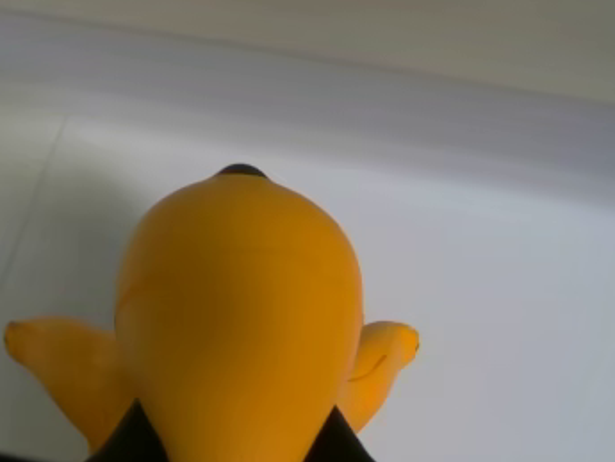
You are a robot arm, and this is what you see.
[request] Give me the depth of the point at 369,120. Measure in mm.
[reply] Approx. 266 mm
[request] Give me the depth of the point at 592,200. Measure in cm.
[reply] Approx. 26.4 cm
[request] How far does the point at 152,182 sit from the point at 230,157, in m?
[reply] Approx. 0.035 m
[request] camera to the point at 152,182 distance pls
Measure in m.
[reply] Approx. 0.229 m
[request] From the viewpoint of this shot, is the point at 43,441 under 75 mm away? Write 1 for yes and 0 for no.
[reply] 0
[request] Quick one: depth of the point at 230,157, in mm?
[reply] Approx. 243 mm
